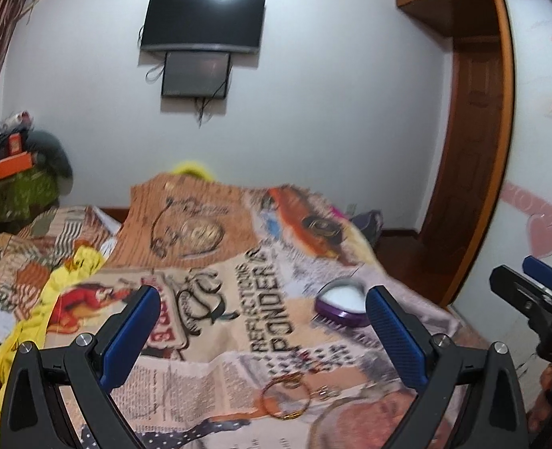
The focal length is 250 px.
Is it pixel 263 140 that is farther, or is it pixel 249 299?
pixel 263 140

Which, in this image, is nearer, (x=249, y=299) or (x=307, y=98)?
(x=249, y=299)

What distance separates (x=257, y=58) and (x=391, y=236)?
6.157ft

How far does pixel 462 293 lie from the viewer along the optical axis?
1.052m

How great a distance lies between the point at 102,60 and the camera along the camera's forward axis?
3.239ft

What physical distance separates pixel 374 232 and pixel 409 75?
4.343 feet

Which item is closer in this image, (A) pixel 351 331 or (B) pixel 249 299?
(A) pixel 351 331

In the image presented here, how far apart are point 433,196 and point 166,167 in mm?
2229

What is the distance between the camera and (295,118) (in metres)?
1.491

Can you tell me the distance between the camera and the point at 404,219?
212.8 cm

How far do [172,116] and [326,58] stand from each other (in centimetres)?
107.9

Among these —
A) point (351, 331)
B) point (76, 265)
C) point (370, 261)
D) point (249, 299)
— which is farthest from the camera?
point (370, 261)

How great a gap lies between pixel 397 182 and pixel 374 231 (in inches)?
23.20

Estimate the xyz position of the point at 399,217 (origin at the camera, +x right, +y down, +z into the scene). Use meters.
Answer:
(1.167, -0.056, 2.106)

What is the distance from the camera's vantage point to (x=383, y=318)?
0.307ft

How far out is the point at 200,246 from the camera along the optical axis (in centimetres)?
64.7

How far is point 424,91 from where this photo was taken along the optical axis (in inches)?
62.70

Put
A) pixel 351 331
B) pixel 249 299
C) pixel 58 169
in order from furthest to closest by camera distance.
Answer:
pixel 58 169
pixel 249 299
pixel 351 331

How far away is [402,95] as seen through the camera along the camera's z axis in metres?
1.572

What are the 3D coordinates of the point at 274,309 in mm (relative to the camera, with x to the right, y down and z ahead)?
(-2, 138, 381)

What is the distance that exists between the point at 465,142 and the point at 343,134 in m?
1.120

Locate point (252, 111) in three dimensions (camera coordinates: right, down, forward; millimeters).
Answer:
(-140, -702, 1408)

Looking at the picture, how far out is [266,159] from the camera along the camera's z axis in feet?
5.152
